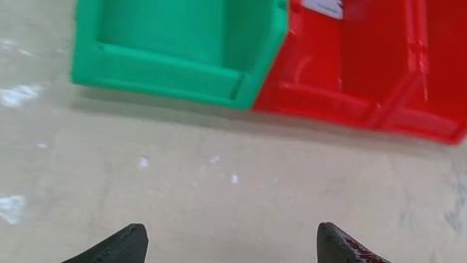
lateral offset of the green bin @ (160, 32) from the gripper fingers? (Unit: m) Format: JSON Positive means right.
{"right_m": -0.059}
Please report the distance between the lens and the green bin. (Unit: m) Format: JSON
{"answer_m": 0.285}
